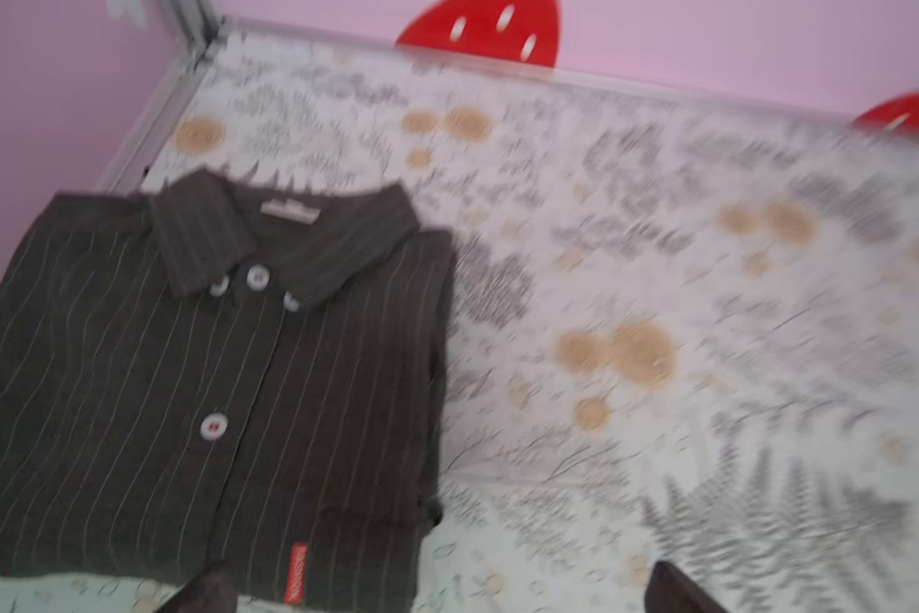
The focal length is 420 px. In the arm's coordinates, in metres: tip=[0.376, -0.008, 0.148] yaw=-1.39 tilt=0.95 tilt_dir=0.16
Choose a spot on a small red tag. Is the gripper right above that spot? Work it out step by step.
Small red tag: at (295, 582)
Spot straight below the gripper: (433, 583)
Gap right in the picture ≈ -0.060 m
Gap up in the picture ≈ 0.002 m
Picture right, in the arm's axes = (cos(yaw), sin(yaw)) = (cos(-1.39), sin(-1.39)) = (0.180, -0.984)
Picture up, in the arm's axes = (-sin(yaw), cos(yaw)) = (0.984, 0.180)
Move = gap right × picture right + gap up × picture up = -0.060 × (0.180, -0.984) + 0.002 × (0.984, 0.180) = (-0.009, 0.059) m
Goal = tip + move = (0.376, -0.008) + (-0.009, 0.059) = (0.367, 0.051) m
Distance to move = √((-0.009)² + 0.059²) = 0.060 m
Lined up (within 0.02 m)? 0.060 ≥ 0.02, so no
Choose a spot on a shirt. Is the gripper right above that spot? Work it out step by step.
Shirt: at (192, 402)
Spot straight below the gripper: (433, 583)
Gap right in the picture ≈ -0.122 m
Gap up in the picture ≈ 0.077 m
Picture right, in the arm's axes = (cos(yaw), sin(yaw)) = (cos(-1.39), sin(-1.39)) = (0.180, -0.984)
Picture up, in the arm's axes = (-sin(yaw), cos(yaw)) = (0.984, 0.180)
Move = gap right × picture right + gap up × picture up = -0.122 × (0.180, -0.984) + 0.077 × (0.984, 0.180) = (0.054, 0.134) m
Goal = tip + move = (0.376, -0.008) + (0.054, 0.134) = (0.430, 0.126) m
Distance to move = √(0.054² + 0.134²) = 0.144 m
Lined up (within 0.02 m)? 0.144 ≥ 0.02, so no
